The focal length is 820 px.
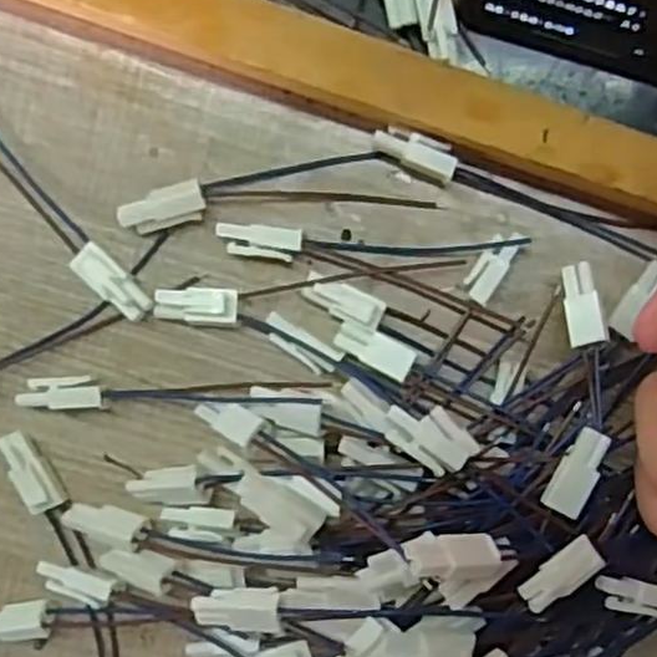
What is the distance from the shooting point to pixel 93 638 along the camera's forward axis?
0.27 meters

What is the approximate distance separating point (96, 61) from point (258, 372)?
102 millimetres

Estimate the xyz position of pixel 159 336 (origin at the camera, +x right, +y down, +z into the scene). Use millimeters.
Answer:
(-51, 4, 270)

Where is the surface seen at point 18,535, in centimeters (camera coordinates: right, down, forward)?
(-9.7, 6.7, 27.2)

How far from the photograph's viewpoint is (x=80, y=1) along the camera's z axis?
0.832 ft

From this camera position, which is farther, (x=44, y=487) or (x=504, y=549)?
(x=44, y=487)

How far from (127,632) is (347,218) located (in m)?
0.15

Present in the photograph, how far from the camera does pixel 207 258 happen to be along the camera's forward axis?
0.887 feet

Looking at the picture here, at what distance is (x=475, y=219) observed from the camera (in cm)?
26.3

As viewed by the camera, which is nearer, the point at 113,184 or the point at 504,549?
the point at 504,549

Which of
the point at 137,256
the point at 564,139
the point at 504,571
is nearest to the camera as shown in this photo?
the point at 504,571

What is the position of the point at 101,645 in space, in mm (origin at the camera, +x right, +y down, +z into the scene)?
(-73, 104, 269)

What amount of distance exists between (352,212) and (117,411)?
97mm

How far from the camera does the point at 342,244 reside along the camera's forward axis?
0.27 meters

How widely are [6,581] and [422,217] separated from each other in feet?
0.58

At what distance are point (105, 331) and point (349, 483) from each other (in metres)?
0.09

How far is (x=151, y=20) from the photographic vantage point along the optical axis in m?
0.25

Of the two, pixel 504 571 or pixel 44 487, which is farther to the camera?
pixel 44 487

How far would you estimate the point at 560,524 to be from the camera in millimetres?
221

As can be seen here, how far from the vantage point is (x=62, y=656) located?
272 mm

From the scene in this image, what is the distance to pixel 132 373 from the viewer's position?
10.59 inches

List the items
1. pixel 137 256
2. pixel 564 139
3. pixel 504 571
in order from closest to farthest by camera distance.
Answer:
1. pixel 504 571
2. pixel 564 139
3. pixel 137 256

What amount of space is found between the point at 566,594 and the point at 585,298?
0.09 metres
